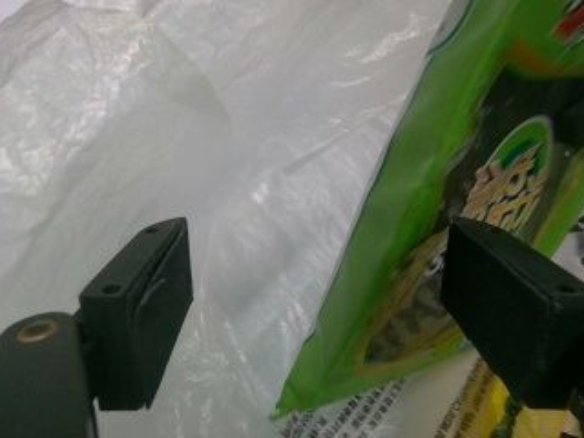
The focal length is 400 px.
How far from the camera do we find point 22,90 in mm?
190

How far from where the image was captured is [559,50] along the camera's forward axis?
0.11 meters

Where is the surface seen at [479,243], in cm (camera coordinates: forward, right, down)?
(8.4, 3.9, 0.5)

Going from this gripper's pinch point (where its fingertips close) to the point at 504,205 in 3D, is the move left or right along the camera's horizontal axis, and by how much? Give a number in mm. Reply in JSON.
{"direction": "right", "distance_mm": 56}

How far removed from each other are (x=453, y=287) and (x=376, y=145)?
0.15 metres

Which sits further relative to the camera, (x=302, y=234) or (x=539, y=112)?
(x=302, y=234)

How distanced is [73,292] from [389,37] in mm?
263

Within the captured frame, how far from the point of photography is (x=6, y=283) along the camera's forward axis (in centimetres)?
14.9

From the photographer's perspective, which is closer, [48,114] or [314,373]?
[314,373]

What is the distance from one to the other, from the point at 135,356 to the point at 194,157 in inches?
5.59

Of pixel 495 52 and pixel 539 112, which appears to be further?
pixel 539 112

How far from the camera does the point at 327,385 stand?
0.419 ft

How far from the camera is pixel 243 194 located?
19.5cm

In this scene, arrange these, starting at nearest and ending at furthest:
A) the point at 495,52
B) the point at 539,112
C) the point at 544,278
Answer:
the point at 544,278
the point at 495,52
the point at 539,112

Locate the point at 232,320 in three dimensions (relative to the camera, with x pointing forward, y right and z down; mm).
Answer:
(165, -25, 42)

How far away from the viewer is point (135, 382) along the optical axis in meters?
0.07

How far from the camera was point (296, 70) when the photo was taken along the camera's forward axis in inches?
9.80

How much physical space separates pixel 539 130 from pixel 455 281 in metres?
0.06

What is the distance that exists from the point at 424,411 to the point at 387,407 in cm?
1.6

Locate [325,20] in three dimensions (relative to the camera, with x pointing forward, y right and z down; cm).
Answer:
(28.6, 2.4, -14.3)

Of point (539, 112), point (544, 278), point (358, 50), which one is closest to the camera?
point (544, 278)

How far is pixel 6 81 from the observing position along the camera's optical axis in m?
0.19

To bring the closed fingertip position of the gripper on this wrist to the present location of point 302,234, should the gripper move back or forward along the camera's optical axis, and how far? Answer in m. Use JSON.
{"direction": "forward", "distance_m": 0.080}

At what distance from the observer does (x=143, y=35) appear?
23.1 centimetres

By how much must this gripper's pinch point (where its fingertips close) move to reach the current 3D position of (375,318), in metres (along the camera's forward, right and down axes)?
(0.005, 0.019, 0.022)

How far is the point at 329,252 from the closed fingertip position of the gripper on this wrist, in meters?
0.08

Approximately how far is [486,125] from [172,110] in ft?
0.52
